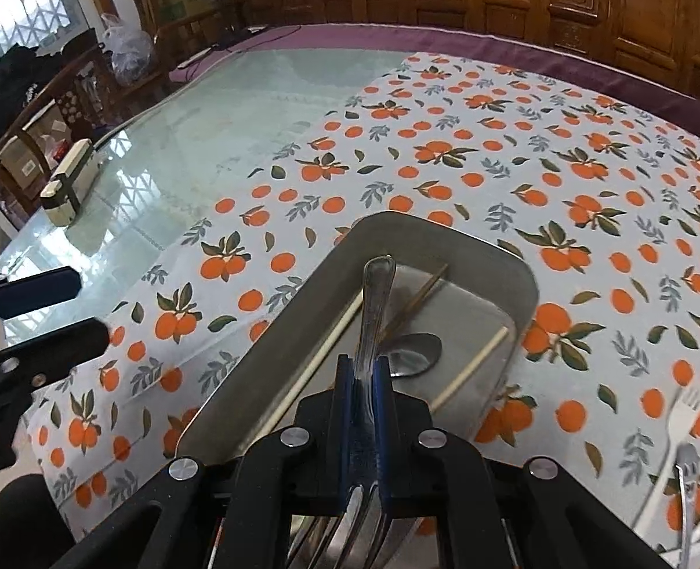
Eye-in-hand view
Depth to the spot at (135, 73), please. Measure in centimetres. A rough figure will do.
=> about 128 cm
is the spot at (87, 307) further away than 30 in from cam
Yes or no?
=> no
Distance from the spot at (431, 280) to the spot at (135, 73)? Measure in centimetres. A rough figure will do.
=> about 182 cm
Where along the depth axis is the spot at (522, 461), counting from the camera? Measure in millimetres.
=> about 172 mm
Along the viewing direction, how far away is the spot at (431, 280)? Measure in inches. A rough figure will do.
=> about 10 in
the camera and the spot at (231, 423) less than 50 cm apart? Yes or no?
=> yes
